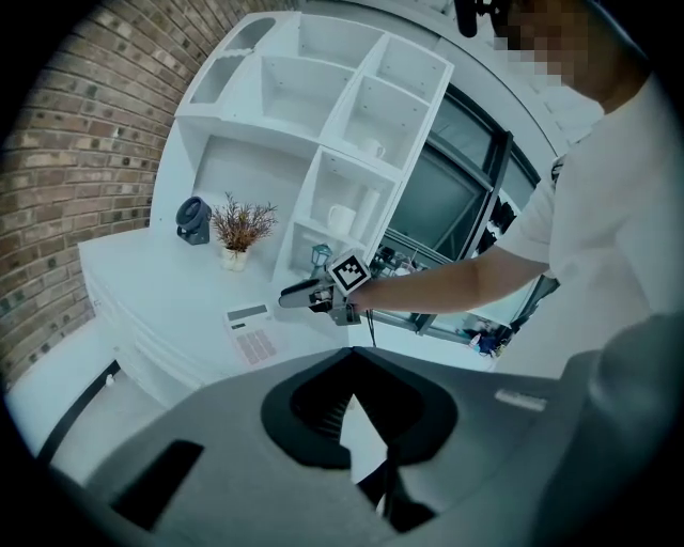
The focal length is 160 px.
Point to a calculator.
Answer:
(252, 333)
